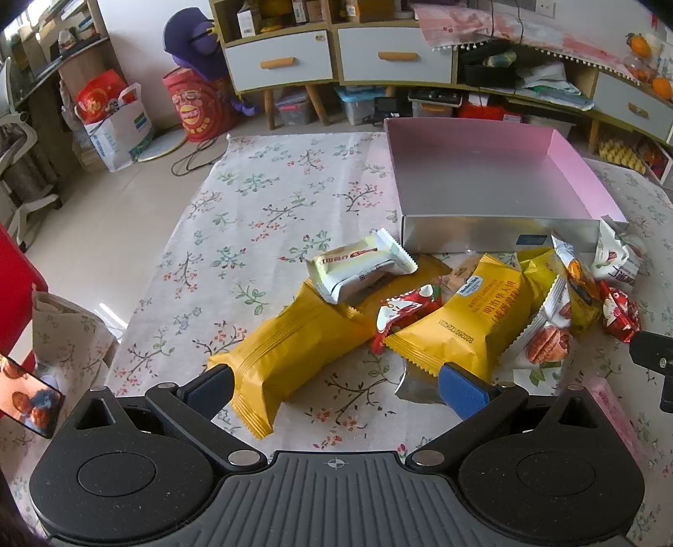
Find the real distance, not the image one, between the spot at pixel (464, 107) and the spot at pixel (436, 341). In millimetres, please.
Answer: Close to 1062 millimetres.
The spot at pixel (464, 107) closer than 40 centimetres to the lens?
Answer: No.
